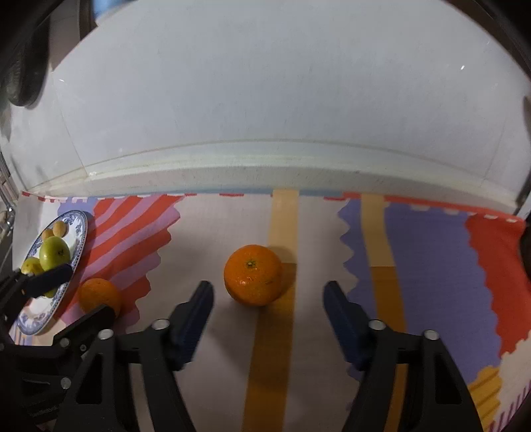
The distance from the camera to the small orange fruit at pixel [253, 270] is 12.2 centimeters.
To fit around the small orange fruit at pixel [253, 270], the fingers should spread 3.7 centimeters.
